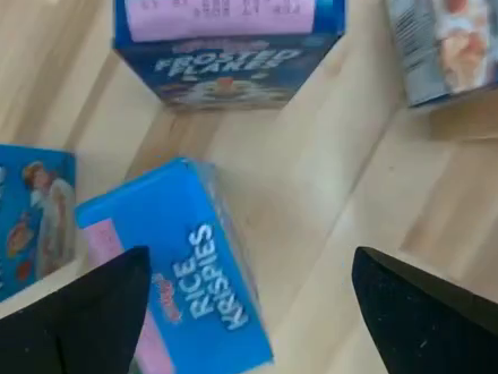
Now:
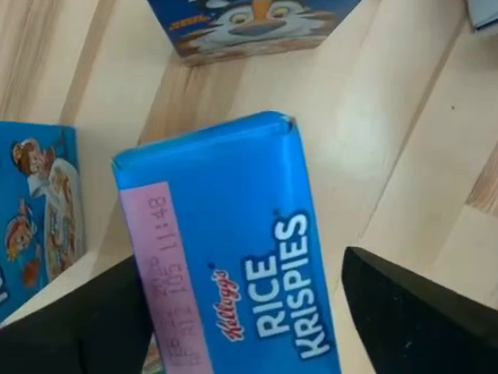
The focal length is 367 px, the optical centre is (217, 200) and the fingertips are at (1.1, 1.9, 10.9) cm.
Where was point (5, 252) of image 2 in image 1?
[6, 249]
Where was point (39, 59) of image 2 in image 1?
[50, 100]
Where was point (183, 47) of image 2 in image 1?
[169, 101]
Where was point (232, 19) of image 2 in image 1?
[204, 88]
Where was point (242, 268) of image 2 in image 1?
[172, 269]
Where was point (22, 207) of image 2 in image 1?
[23, 216]
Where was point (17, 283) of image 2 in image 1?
[12, 276]
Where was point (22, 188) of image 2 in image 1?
[25, 200]
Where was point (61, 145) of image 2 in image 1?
[62, 168]
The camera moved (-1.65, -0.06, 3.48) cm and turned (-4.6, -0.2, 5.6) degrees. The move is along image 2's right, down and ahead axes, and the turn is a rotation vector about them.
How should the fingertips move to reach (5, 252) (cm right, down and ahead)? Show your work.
Same point in image 1: (6, 249)
Lens distortion: small, but the parallax is too slight for a reliable depth
Estimated depth ~ 13.3 cm
Right of the camera = (x - centre x) * depth / focal length = (5 - 217) * 13.3 / 367 = -7.7 cm
Down from the camera = (y - centre y) * depth / focal length = (252 - 200) * 13.3 / 367 = 1.9 cm
From the fingertips = (right, down, depth) - fingertips = (-7.7, 1.9, 13.3) - (1.1, 1.9, 10.9) = (-8.8, 0.0, 2.4) cm
Would the fingertips close on that exact spot? no
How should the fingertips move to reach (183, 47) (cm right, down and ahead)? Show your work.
Same point in image 1: (169, 101)
Lens distortion: small
Without the rotation = (169, 101) rotated by (4.6, 0.2, -5.6) degrees = (158, 74)
Disparity in y = 74 - 47 = 27 px
Pixels from centre = 74 - 200 = -126 px
Depth = (focal length * move down - pixels from centre * move ahead) / disparity = (367 * (-0.06) - (-126) * 3.48) / 27 = (-22.02 - (-438.48)) / 27 = 416.46 / 27 = 15.4 cm
Right of the camera = (x - centre x) * depth / focal length = (183 - 217) * 15.4 / 367 = -1.4 cm
Down from the camera = (y - centre y) * depth / focal length = (47 - 200) * 15.4 / 367 = -6.4 cm
From the fingertips = (right, down, depth) - fingertips = (-1.4, -6.4, 15.4) - (1.1, 1.9, 10.9) = (-2.5, -8.3, 4.5) cm
Would the fingertips close on that exact spot? no
